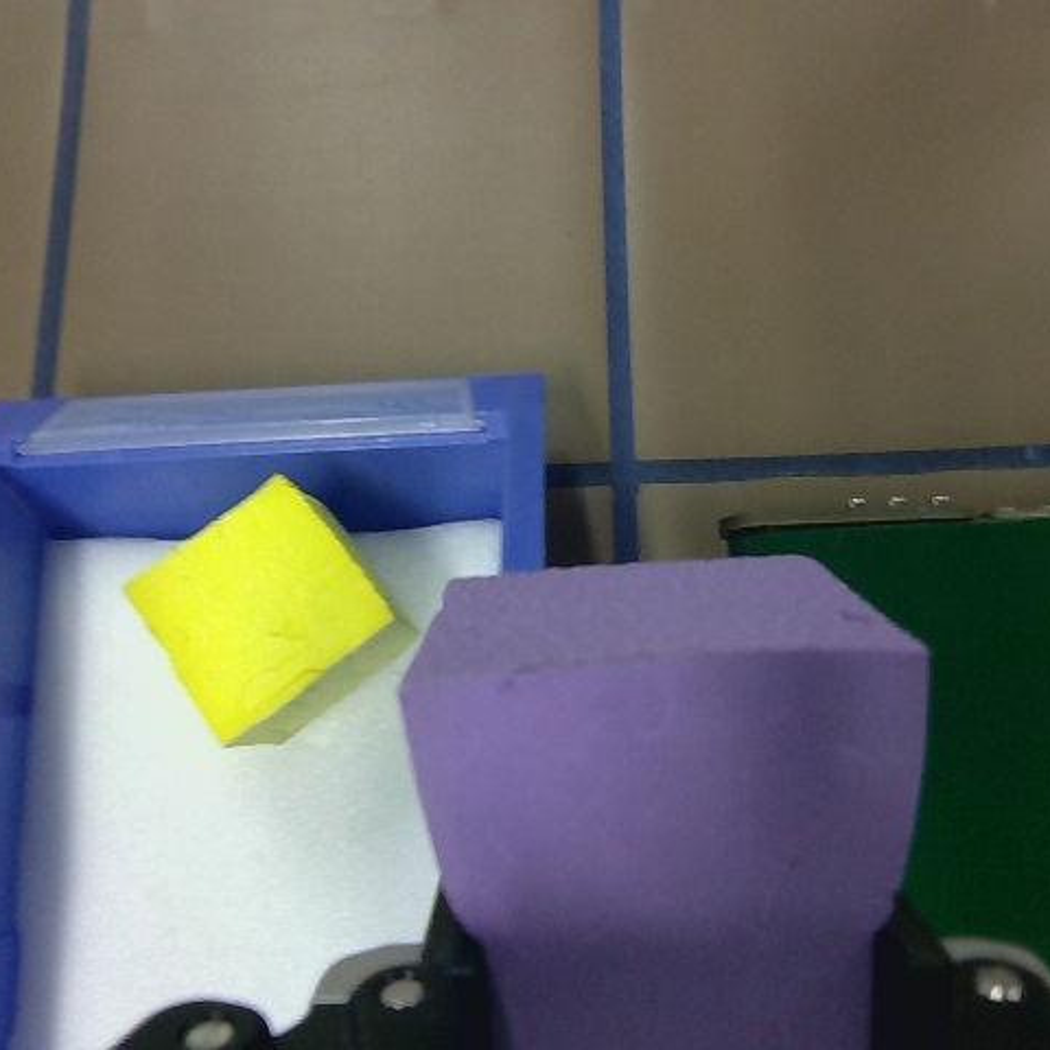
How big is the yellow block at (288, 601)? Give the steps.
True size ≈ 6.3 cm
Opposite edges: (181, 680), (356, 552)
Size in pixels = √((356 − 181)² + (680 − 552)²) = 217 px
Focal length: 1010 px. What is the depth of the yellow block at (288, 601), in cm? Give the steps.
Distance from the camera = focal length × true size / size in pixels = 1010 × 6.3 / 217 = 29.3 cm
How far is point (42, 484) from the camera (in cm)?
34.8
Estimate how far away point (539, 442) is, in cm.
32.4
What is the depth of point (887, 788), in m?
0.121
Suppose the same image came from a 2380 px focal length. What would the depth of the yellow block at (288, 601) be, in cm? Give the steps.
Distance from the camera = focal length × true size / size in pixels = 2380 × 6.3 / 217 = 69.1 cm
